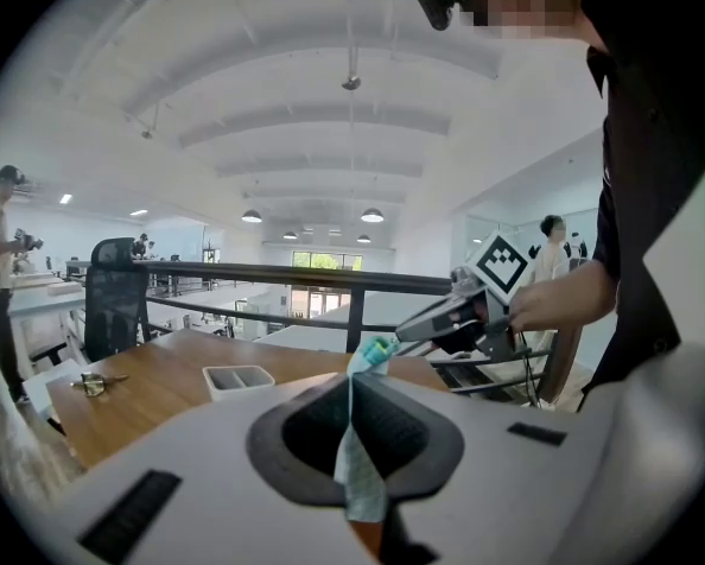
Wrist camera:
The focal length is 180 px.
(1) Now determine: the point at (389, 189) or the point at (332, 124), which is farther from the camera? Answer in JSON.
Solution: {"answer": "point at (389, 189)"}
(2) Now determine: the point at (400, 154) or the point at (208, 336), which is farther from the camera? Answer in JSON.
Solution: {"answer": "point at (400, 154)"}
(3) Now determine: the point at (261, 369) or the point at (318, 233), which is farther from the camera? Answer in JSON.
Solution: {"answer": "point at (318, 233)"}
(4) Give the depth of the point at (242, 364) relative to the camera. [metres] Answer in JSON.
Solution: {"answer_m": 0.44}
